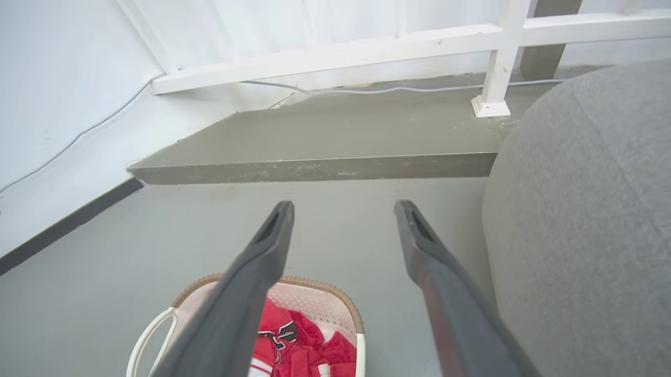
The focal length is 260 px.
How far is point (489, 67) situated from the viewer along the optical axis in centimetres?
55.1

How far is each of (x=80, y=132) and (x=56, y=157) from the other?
95 millimetres

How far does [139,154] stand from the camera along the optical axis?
0.77 m

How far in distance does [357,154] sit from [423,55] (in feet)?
0.81

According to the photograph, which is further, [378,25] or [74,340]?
[378,25]

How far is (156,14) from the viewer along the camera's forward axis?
0.60 metres

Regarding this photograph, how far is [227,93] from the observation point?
81.4cm

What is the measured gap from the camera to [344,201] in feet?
1.98

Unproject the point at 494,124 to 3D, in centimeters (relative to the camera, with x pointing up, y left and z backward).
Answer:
(14.2, -35.7, -57.3)

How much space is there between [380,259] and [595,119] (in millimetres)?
373

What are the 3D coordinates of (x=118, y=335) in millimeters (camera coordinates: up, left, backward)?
(-303, 447, -503)

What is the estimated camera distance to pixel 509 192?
294 millimetres

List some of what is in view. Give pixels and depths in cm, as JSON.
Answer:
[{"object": "white railing post", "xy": [493, 78], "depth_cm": 54.5}]

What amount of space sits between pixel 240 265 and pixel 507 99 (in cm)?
74.5

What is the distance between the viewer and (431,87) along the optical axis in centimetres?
72.1

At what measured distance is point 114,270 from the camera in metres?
0.62

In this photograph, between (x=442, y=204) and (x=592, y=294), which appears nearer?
(x=592, y=294)

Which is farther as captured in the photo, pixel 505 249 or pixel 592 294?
pixel 505 249
